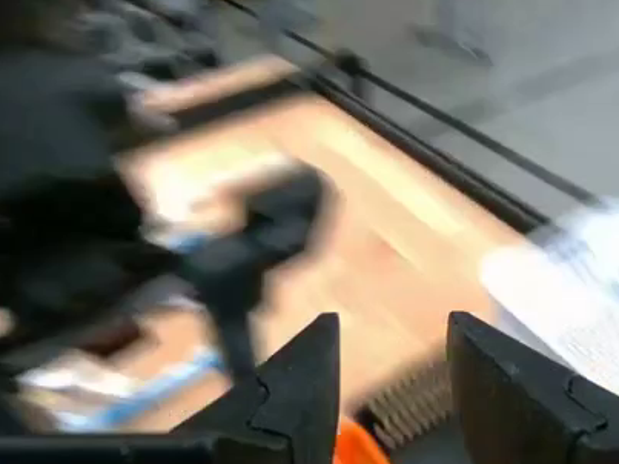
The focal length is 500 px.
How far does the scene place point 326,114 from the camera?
0.719m

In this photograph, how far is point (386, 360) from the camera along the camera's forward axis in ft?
1.248

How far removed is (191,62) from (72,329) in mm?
2317

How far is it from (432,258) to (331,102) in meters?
0.371

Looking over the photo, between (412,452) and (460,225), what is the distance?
9.65 inches

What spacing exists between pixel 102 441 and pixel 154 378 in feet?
1.292

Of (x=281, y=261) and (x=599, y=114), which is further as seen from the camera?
(x=599, y=114)

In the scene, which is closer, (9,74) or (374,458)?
(9,74)

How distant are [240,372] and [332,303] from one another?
0.280m

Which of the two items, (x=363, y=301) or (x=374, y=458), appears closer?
(x=374, y=458)

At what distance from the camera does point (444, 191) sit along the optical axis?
538 millimetres

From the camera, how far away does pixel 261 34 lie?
360.0 cm

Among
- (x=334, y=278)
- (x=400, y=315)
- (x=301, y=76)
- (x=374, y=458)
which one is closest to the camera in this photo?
(x=374, y=458)

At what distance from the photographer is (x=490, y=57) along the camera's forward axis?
2.933 meters

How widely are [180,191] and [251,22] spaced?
142.07 inches

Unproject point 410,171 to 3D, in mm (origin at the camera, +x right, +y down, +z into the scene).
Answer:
(120, -71, 579)

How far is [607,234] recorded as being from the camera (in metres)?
0.355

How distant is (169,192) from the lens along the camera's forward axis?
2.015ft

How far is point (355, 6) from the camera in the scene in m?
4.032

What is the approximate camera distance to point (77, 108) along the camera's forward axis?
125 mm

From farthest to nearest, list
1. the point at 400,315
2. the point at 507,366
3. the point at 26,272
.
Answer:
the point at 400,315 > the point at 26,272 > the point at 507,366

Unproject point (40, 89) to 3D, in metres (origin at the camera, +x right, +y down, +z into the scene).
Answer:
(-0.064, -0.034, 0.123)

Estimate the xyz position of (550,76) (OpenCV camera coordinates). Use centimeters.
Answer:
(132.1, -85.2, 263.7)
